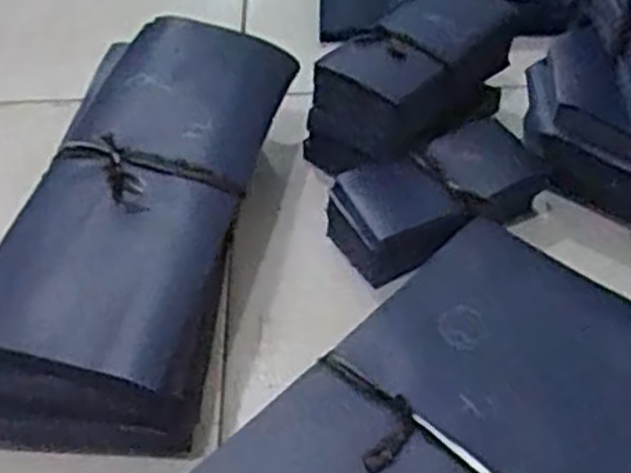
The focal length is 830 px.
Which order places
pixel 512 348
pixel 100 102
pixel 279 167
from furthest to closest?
1. pixel 279 167
2. pixel 100 102
3. pixel 512 348

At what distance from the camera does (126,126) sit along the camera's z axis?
23.67 inches

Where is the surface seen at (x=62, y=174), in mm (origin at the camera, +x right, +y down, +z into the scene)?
(-180, -44, 579)

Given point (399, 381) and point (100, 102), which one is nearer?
point (399, 381)

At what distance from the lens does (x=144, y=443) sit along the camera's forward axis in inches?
21.10

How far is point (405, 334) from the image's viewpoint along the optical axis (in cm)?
54.5

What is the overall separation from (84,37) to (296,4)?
0.315 metres

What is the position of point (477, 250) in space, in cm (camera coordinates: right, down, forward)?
(11.3, 0.9, 60.0)

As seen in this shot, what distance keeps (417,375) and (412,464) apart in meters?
0.058

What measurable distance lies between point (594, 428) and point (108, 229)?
1.062 ft

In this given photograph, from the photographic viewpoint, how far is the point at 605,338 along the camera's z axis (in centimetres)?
55.9

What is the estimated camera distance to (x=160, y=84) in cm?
64.8

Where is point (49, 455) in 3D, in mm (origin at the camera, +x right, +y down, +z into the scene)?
(-174, 143, 539)

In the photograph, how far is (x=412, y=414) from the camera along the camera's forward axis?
50.2 cm

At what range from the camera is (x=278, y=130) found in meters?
0.694

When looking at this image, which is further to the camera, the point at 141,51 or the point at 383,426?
the point at 141,51

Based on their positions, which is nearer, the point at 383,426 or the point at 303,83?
the point at 383,426

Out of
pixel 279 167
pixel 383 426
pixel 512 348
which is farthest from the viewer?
pixel 279 167

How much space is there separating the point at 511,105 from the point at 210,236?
1.176ft

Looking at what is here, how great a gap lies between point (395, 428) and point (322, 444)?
0.144ft

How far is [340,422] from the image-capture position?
499 mm

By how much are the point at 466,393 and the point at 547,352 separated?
0.065 metres

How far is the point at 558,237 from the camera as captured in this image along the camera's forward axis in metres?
0.677
